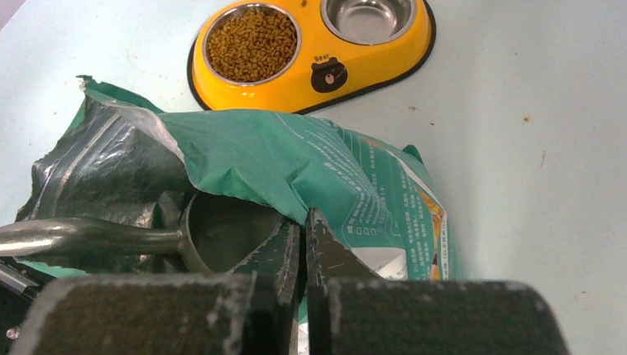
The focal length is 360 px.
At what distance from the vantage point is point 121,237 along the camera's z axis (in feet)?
0.618

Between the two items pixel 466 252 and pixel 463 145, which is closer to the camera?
pixel 466 252

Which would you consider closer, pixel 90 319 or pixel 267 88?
pixel 90 319

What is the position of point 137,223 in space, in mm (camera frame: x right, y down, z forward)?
(-101, 26, 201)

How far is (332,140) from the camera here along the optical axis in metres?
0.192

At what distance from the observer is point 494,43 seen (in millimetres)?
523

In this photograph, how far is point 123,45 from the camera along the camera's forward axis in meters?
0.558

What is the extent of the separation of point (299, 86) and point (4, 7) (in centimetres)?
56.5

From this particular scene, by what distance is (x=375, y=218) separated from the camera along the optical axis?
0.186 meters

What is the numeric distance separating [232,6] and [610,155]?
0.551 meters

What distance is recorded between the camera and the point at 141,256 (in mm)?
199

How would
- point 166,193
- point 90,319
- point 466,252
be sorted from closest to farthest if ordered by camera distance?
point 90,319 < point 166,193 < point 466,252

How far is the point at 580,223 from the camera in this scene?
1.442 feet

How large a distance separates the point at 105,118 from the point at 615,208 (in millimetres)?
551

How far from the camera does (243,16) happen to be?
1.681ft

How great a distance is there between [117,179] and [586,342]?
19.52 inches

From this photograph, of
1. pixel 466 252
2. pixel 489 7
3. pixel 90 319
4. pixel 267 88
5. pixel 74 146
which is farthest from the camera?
pixel 489 7

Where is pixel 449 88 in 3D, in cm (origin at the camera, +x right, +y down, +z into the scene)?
(19.2, -12.6, 50.5)

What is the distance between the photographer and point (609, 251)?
42.8 cm

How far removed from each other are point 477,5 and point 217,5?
409mm

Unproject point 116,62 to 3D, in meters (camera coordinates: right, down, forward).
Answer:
(-0.311, -0.181, 0.548)

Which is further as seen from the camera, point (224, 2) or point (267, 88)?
point (224, 2)

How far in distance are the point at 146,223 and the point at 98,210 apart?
0.085 feet
